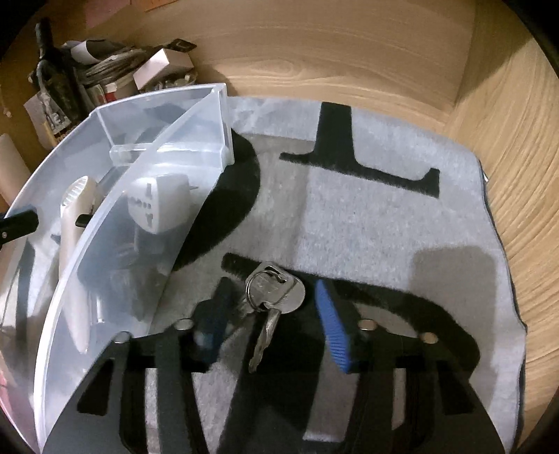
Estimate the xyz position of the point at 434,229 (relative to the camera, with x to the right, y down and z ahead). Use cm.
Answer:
(13.6, -0.1, 14.4)

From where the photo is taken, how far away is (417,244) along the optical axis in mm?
137

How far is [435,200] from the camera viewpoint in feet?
0.535

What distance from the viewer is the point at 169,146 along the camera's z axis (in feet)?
0.321

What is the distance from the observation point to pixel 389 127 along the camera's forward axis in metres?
0.218

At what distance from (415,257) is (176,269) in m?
0.168

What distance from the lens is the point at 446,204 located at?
160 millimetres

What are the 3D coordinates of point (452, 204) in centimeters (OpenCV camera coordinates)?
(17.9, -2.6, 15.9)

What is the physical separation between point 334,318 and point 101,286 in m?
0.101

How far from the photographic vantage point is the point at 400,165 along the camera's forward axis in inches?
7.51

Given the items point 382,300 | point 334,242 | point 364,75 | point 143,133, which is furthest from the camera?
point 364,75

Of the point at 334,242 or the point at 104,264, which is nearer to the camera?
the point at 104,264

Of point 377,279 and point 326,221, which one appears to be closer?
point 377,279

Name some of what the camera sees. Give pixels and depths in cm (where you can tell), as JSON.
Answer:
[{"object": "wooden side wall", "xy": [516, 139]}, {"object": "bin", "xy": [104, 217], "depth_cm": 6.5}]

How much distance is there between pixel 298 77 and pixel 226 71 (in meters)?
0.117

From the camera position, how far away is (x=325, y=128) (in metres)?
0.222

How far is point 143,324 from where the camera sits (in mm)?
101

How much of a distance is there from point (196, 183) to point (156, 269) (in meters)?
0.067
